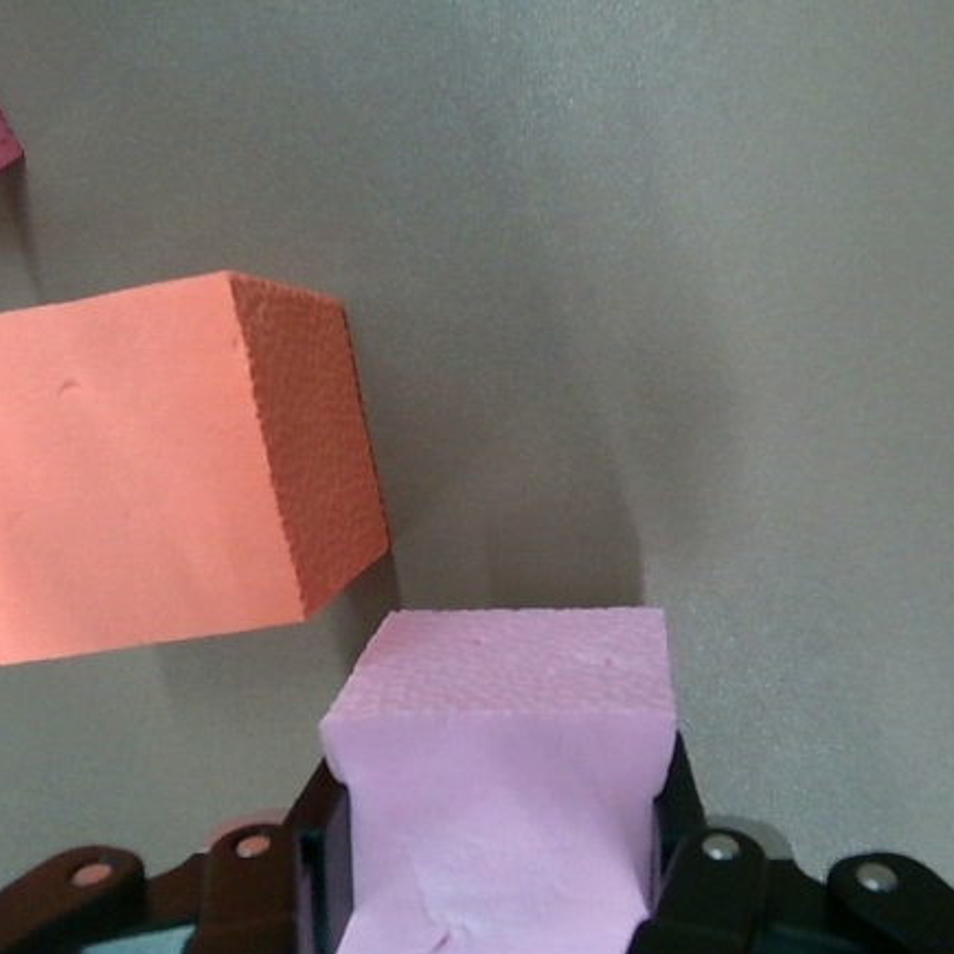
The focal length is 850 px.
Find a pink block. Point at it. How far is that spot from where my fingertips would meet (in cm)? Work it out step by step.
Where the fingertips would meet: at (508, 804), depth ≈ 16.4 cm
Pink block: at (498, 742), depth ≈ 12.9 cm
Ahead = object depth − fingertip depth = 12.9 − 16.4 = -3.5 cm
Right of the fingertips ≈ 0.1 cm
Down from the fingertips ≈ -2.3 cm
Distance = √(ahead² + right² + down²) = √((-3.5)² + 0.1² + (-2.3)²) = 4.2 cm
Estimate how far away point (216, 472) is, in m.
0.142
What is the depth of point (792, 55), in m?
0.183
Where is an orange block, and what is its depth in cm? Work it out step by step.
Location: (148, 468)
Edge pixels: (109, 295), (174, 639)
Apparent size = √((174 − 109)² + (639 − 295)²) = 350 px
Physical size ≈ 5.9 cm
Distance from the camera = focal length × physical size ÷ apparent size = 850 × 5.9 ÷ 350 = 14.3 cm
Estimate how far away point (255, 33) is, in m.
0.189
